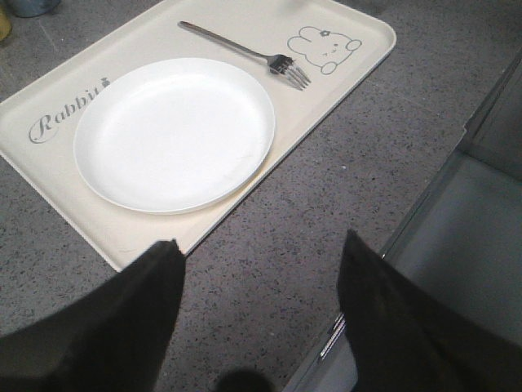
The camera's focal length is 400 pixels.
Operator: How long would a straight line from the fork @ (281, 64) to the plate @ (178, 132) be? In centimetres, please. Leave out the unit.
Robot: 13.0
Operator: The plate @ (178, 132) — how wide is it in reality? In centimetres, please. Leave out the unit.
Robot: 18.3
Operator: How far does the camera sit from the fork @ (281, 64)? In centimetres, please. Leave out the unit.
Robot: 41.8
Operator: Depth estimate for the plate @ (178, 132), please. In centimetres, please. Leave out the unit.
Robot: 38.6
